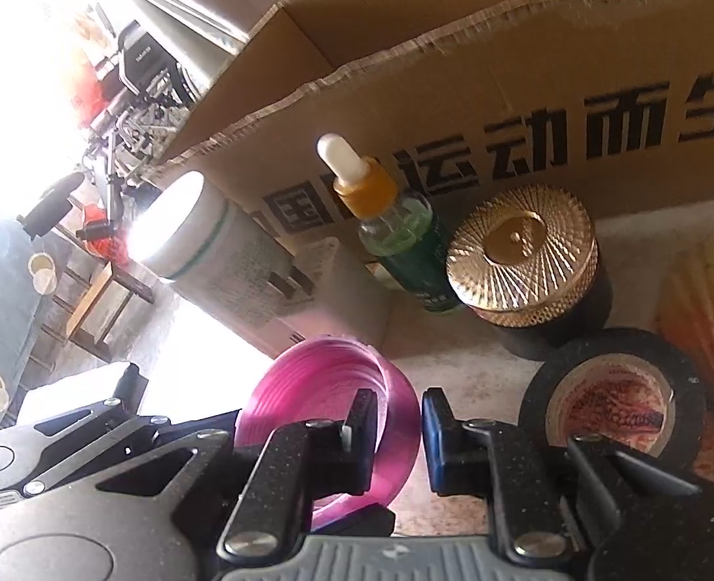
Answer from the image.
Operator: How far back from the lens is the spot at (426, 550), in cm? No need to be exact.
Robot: about 6 centimeters
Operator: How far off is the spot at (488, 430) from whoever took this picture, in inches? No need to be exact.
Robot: about 4 inches
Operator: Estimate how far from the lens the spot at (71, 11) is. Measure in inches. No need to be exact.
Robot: about 72 inches
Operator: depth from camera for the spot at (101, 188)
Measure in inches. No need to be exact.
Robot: about 67 inches
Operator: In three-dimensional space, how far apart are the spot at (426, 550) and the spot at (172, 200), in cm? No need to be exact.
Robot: about 21 centimeters
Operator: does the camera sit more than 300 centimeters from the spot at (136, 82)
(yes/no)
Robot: no
